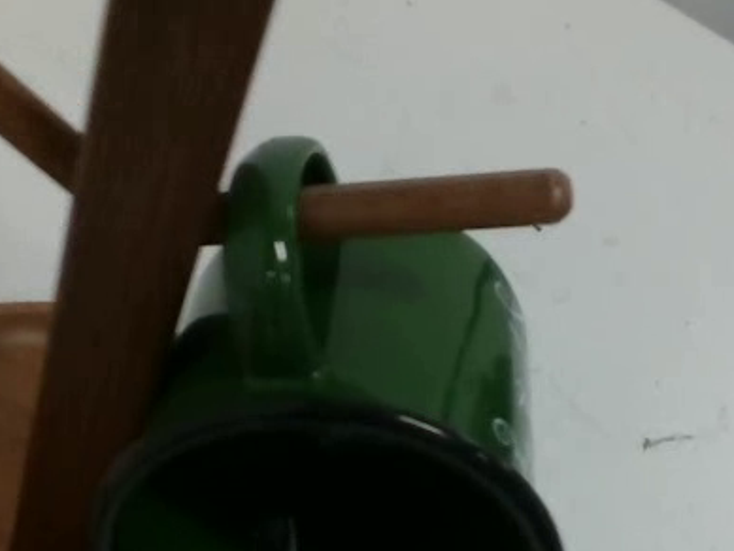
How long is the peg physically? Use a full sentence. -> Judging from the image, the peg is about 4.4 centimetres long.
